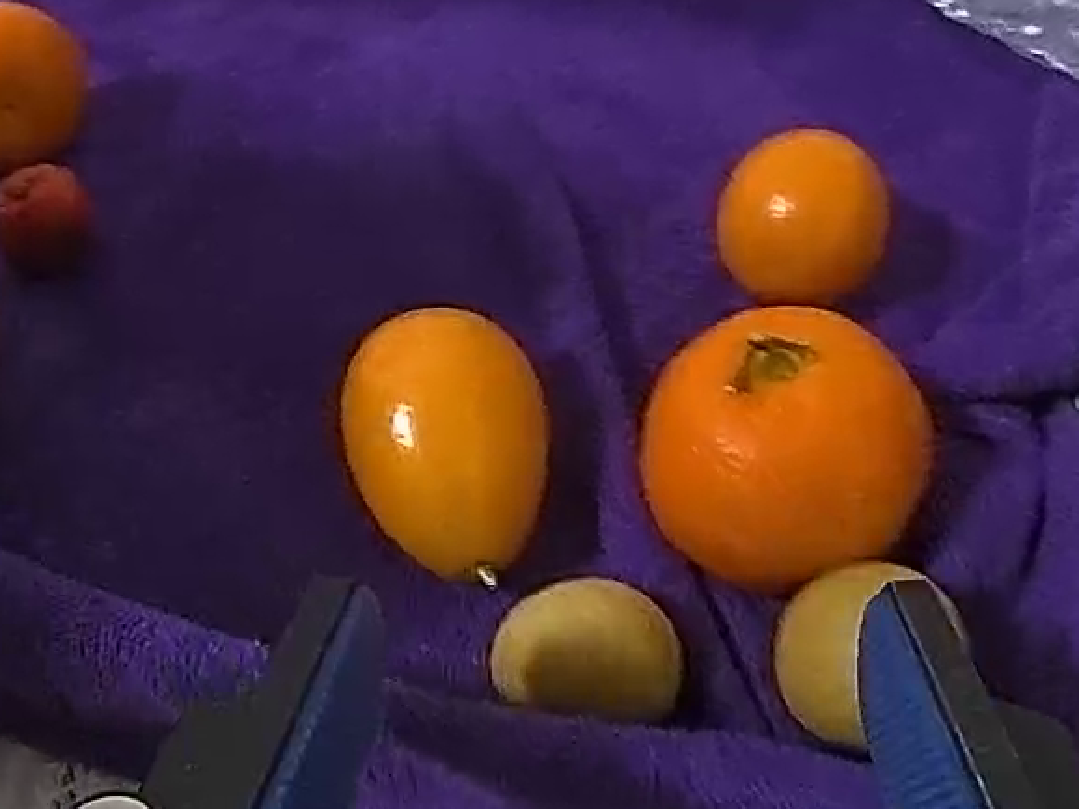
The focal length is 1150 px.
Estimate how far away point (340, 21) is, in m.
0.29
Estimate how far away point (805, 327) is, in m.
0.16
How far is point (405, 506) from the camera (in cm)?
16.8
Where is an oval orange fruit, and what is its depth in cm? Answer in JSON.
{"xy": [446, 435], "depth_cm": 16.7}
